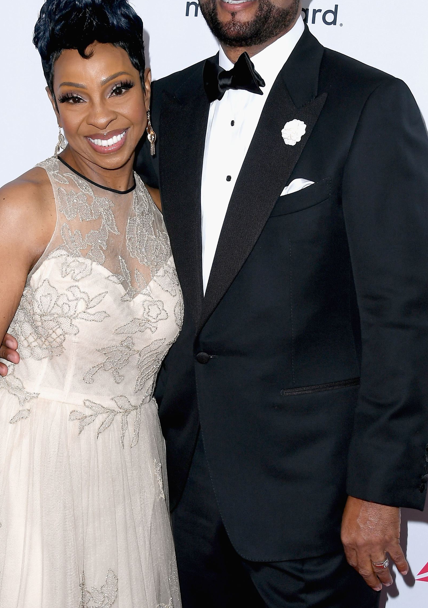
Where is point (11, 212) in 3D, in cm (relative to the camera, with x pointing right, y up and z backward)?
(-40, 18, -156)

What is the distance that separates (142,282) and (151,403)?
30cm

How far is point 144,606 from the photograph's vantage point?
172 cm

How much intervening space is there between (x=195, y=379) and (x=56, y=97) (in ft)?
2.27

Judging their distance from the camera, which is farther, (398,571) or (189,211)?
(398,571)

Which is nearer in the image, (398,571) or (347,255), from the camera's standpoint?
(347,255)

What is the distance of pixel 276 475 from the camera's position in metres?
1.78

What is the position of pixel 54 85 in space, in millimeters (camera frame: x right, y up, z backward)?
(-342, 467, -1663)

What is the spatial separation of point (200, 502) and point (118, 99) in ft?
3.14

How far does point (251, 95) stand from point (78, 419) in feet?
2.70

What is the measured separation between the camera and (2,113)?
233 cm

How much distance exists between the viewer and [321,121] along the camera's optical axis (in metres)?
1.68

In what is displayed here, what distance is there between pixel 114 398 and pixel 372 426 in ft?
1.79

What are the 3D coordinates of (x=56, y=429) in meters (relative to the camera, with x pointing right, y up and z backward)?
(-0.33, -0.26, -1.65)

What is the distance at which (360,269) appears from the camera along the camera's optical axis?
1.64 meters

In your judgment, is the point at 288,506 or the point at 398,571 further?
the point at 398,571

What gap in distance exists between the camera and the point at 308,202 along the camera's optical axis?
1.65 metres

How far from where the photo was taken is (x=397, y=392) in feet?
5.32

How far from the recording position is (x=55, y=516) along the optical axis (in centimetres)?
162

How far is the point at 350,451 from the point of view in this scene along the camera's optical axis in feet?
5.54

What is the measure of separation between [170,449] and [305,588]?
0.44 meters
